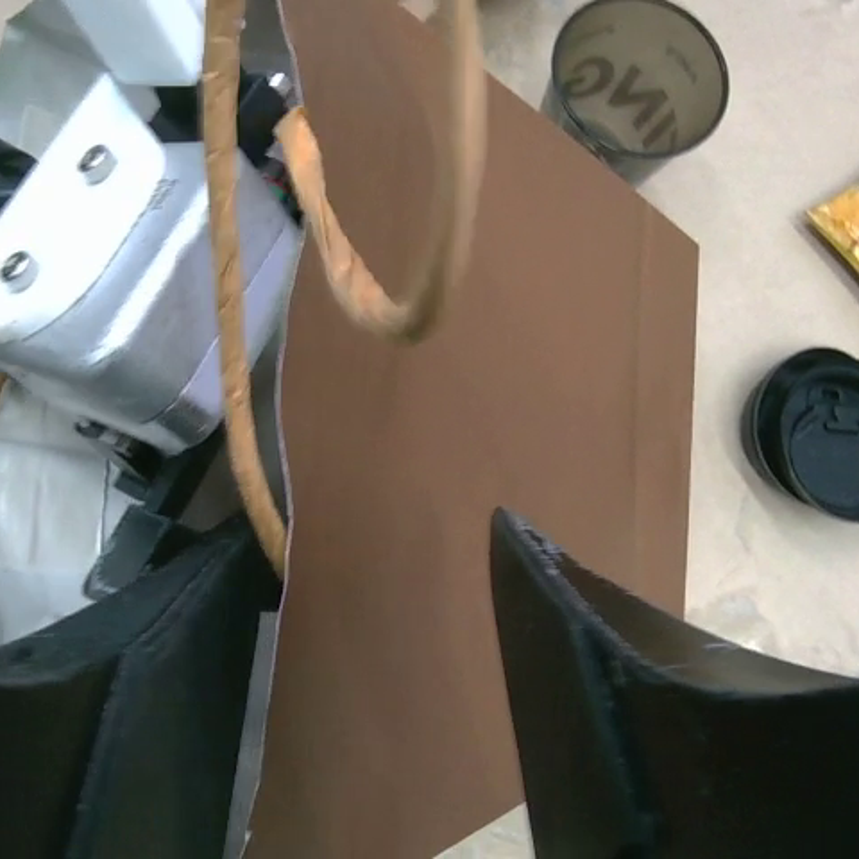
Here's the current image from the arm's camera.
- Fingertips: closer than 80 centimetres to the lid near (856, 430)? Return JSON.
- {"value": true}
